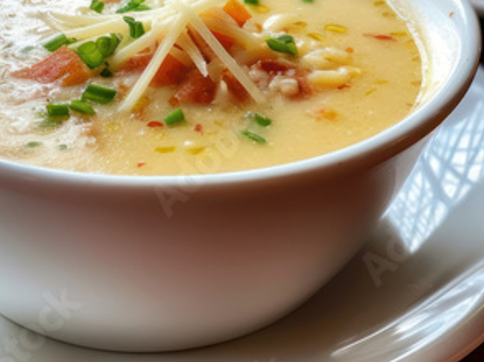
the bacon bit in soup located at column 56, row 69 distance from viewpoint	30 cm
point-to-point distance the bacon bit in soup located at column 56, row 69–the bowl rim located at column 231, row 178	6 cm
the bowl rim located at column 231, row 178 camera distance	25 cm
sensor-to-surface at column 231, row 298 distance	27 cm
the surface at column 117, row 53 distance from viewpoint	30 cm
